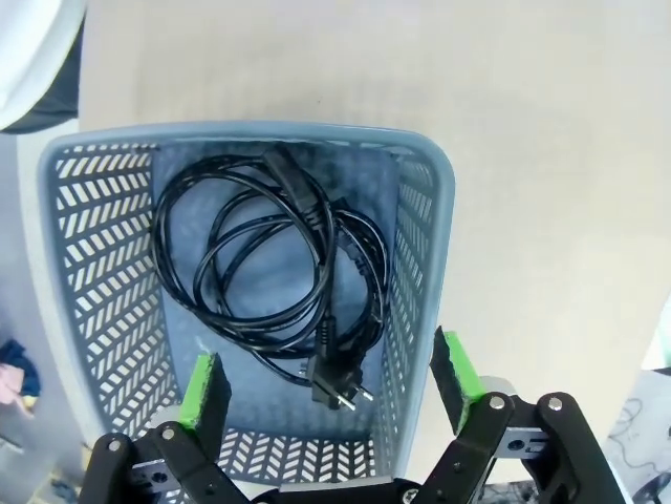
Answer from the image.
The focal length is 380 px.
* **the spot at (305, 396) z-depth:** 34.9cm
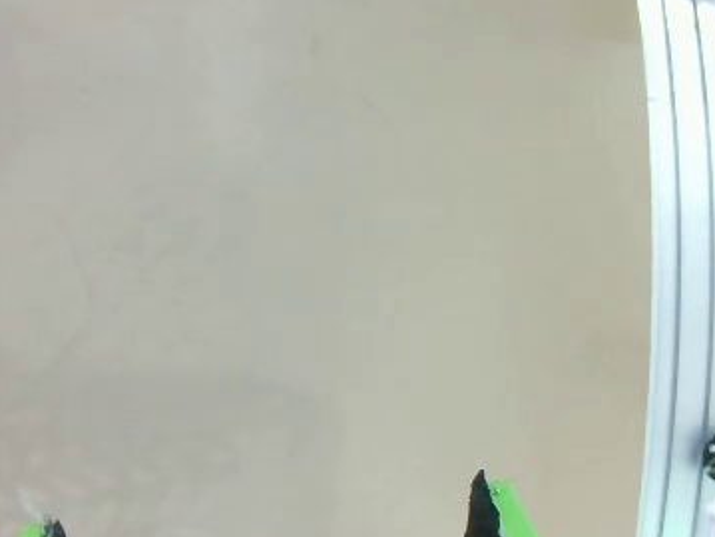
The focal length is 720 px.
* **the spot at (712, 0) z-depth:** 49.9cm
